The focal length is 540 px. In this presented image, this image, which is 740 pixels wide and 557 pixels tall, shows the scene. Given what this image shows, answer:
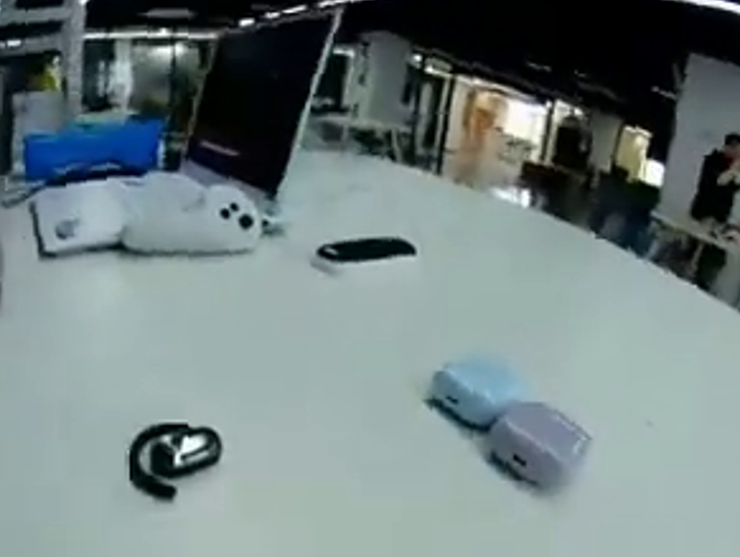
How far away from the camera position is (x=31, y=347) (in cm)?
28.8

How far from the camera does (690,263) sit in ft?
11.20

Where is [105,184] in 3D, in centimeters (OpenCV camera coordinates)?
(-37.0, -15.6, 70.9)

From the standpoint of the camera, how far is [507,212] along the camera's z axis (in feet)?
3.44

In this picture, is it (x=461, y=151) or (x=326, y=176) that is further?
(x=461, y=151)

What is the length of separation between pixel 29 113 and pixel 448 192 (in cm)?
152.8

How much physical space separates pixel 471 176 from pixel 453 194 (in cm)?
537.2

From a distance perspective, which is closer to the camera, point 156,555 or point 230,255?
point 156,555

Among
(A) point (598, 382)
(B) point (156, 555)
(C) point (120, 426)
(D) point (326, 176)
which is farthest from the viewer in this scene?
(D) point (326, 176)

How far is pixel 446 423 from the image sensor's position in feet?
0.92

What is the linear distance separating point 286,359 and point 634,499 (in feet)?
0.71

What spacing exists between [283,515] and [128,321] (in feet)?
0.67

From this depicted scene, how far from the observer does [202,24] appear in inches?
228.73

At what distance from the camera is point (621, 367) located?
413 mm

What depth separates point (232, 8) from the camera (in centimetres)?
566.2

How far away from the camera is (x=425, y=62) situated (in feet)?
19.89

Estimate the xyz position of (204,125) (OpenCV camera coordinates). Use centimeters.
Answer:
(-23.1, -23.7, 75.5)

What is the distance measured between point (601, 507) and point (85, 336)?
0.32 metres

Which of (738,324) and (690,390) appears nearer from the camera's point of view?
(690,390)

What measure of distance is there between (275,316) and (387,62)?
6208mm

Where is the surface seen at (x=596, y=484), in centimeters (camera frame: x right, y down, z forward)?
(12.3, 9.9, 25.1)

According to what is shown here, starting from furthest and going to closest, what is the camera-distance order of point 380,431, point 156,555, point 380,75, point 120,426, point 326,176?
point 380,75 > point 326,176 > point 380,431 > point 120,426 > point 156,555

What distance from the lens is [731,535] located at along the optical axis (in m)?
0.23
